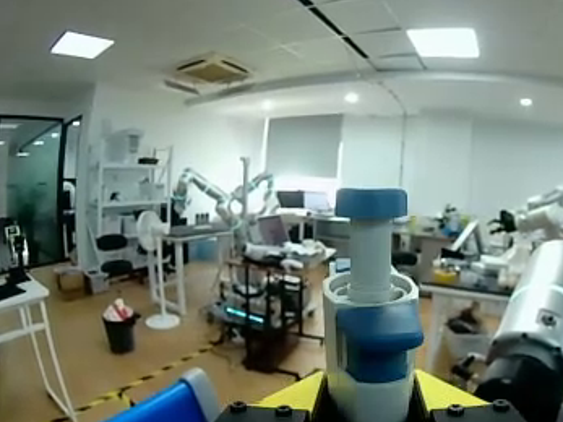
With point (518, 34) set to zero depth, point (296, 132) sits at 4.21 meters.
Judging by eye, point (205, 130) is 5.76 meters from the camera.
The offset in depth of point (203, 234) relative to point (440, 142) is -1.46 meters.
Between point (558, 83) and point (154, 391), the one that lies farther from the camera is point (558, 83).
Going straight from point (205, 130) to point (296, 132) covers 1.67 meters.
